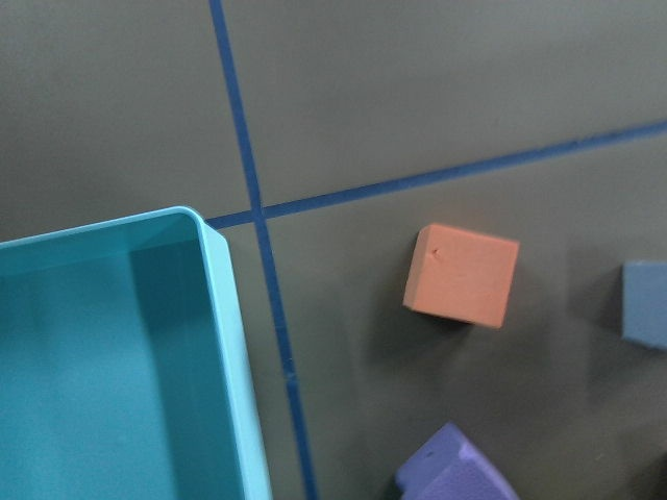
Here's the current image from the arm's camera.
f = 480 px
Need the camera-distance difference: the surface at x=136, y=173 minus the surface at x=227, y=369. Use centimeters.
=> 8.7 centimetres.
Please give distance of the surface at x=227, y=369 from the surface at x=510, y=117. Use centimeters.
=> 29.4 centimetres.
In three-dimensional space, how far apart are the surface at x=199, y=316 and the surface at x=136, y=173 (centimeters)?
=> 11.8 centimetres.
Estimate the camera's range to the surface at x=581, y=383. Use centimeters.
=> 39.1 centimetres.
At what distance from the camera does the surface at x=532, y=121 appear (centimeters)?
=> 39.6 centimetres.
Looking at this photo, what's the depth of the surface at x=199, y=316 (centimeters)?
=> 36.6 centimetres.
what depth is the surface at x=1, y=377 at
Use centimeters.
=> 35.1 centimetres.
